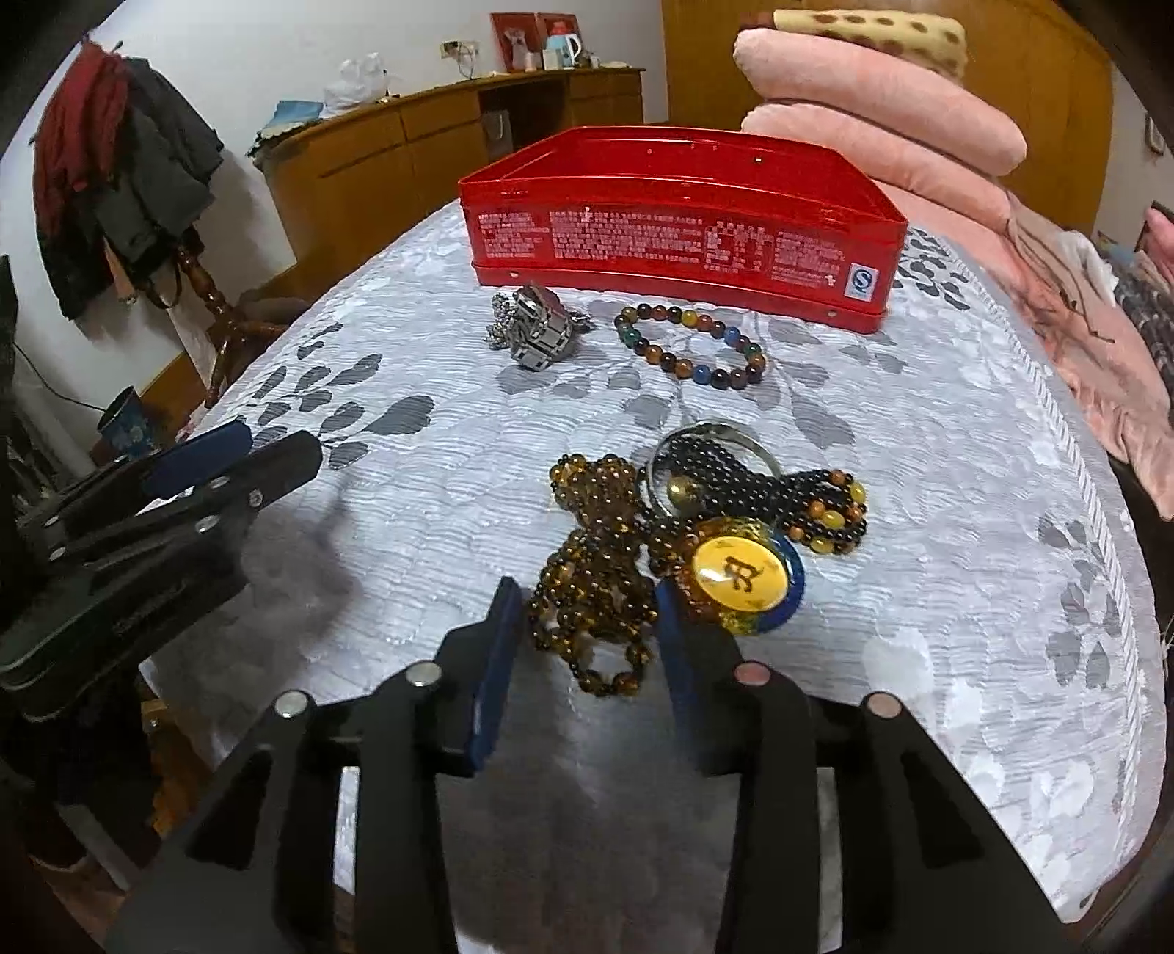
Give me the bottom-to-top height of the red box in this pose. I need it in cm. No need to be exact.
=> 7 cm
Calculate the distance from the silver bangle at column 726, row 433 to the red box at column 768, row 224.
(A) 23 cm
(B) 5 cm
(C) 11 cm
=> (C) 11 cm
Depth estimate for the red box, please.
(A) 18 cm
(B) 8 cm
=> (A) 18 cm
